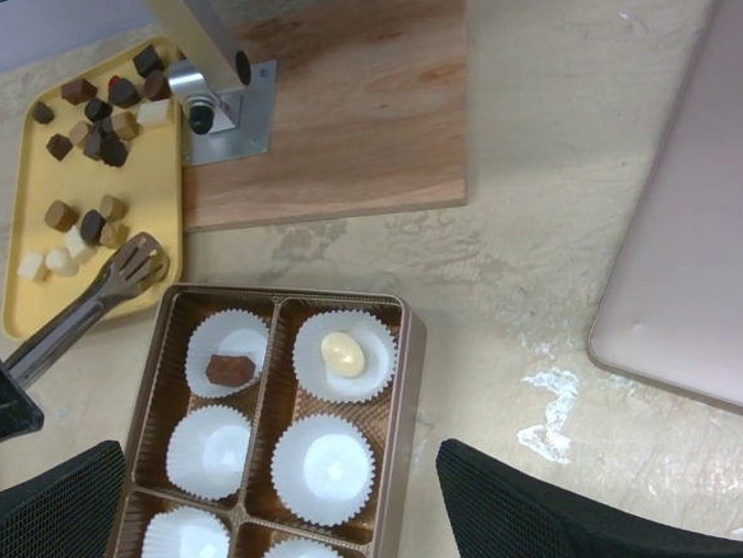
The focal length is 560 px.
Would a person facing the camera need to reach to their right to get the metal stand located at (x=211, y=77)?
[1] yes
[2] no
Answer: 1
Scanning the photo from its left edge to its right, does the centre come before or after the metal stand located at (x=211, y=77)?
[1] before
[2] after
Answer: 2
